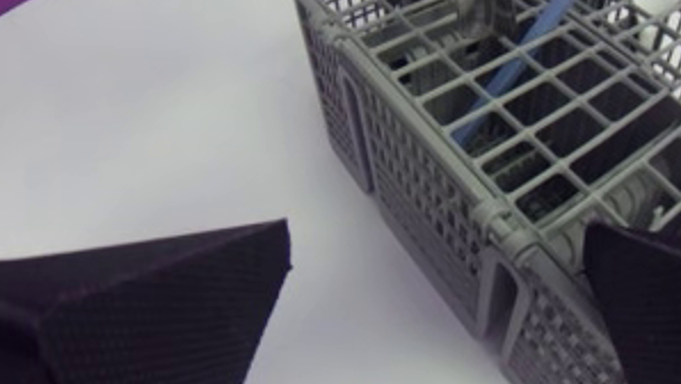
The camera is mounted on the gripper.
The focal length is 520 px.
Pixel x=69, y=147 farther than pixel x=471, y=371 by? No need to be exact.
0.13 m.

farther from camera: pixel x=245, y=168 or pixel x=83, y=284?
Pixel x=245, y=168.

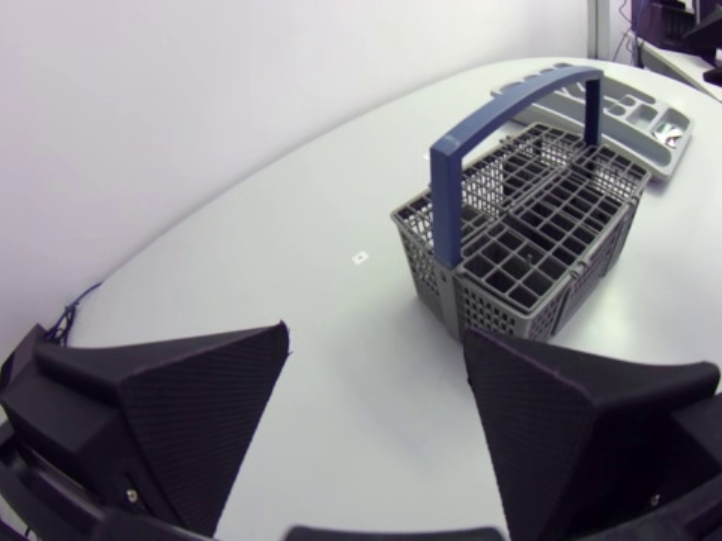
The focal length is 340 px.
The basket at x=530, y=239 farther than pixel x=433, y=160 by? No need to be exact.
0.06 m.

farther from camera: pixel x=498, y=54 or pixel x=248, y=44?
Pixel x=498, y=54.

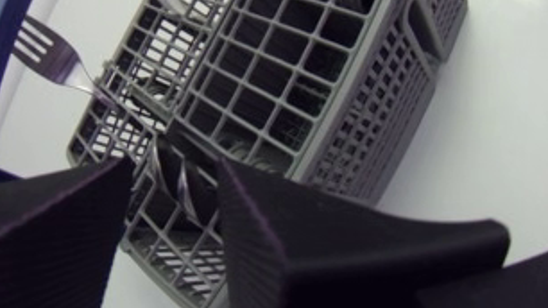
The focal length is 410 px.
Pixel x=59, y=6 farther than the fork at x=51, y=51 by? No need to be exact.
0.36 m.

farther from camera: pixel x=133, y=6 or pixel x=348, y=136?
Pixel x=133, y=6.

